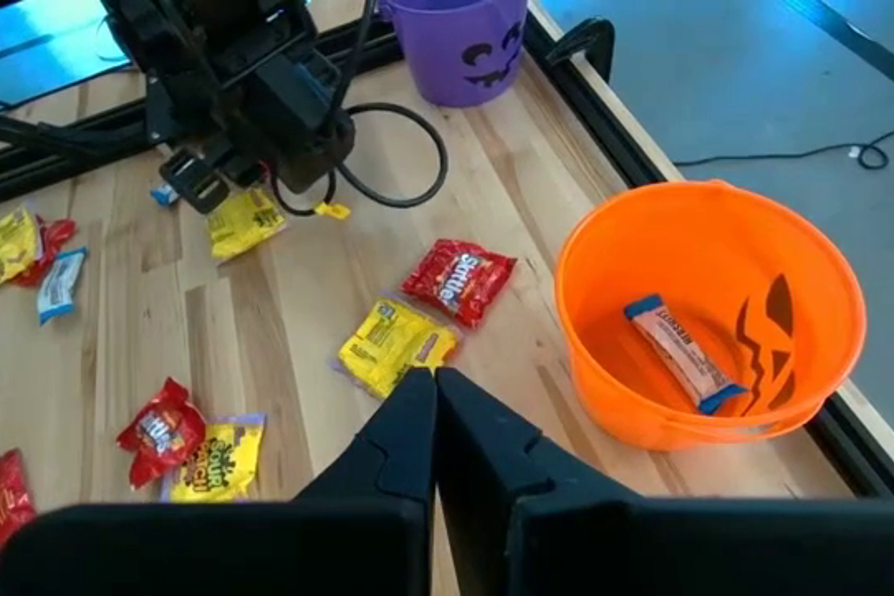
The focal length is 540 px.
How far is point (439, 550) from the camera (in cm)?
34.7
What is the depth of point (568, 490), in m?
0.060
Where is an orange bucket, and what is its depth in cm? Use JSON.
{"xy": [709, 313], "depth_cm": 37.1}
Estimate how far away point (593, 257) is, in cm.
34.2
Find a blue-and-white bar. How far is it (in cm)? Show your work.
Location: (677, 356)
Edge pixels: (633, 304), (725, 403)
Size in the image = √((725 - 633)² + (403 - 304)²) = 135 px
Physical size ≈ 8.6 cm
Distance = focal length × physical size / size in the image = 540 × 8.6 / 135 = 34.4 cm
